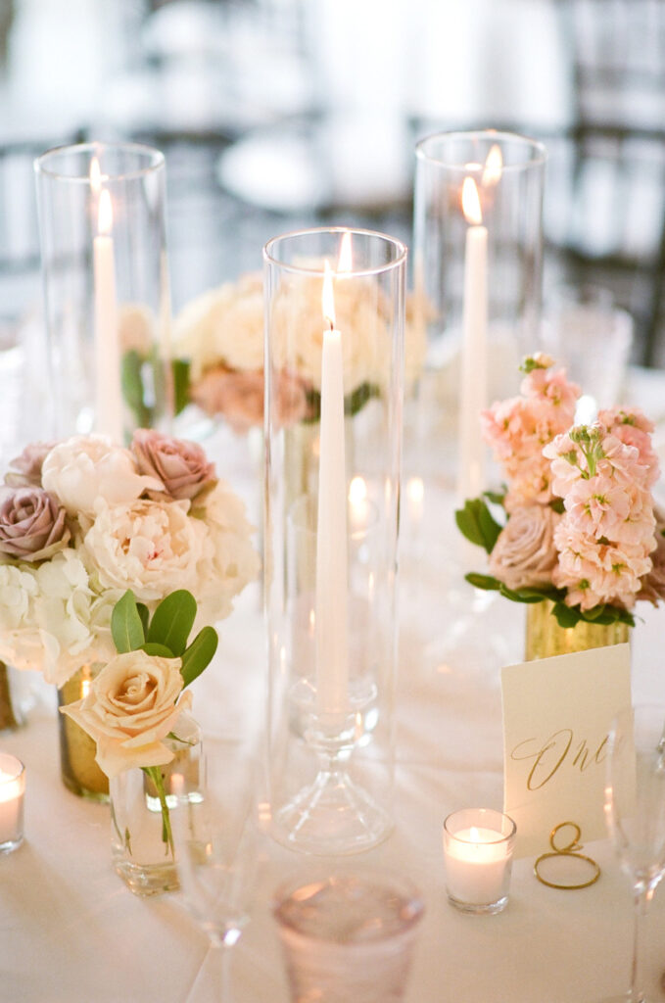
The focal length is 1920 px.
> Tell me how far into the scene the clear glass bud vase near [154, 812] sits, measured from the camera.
125 cm
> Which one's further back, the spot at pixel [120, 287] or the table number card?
the spot at pixel [120, 287]
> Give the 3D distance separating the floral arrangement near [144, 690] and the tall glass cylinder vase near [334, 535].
17 cm
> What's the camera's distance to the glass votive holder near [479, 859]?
123 cm
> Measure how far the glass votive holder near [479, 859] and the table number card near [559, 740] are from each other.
11 cm
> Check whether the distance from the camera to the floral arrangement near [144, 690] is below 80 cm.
no
